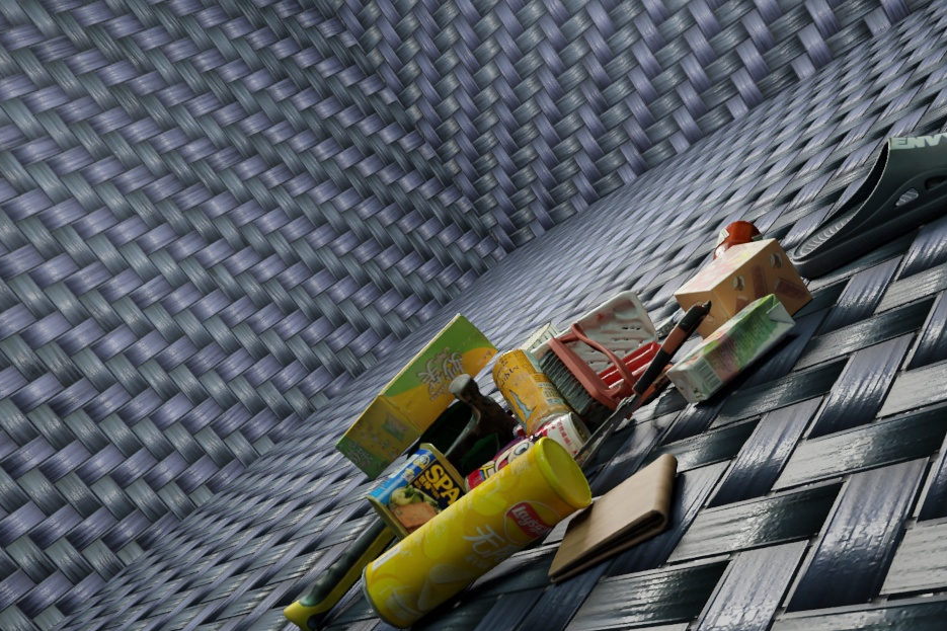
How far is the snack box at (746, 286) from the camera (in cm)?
98.6
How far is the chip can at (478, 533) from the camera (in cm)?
82.4
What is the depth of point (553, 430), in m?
0.931
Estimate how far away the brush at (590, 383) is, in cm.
101.7
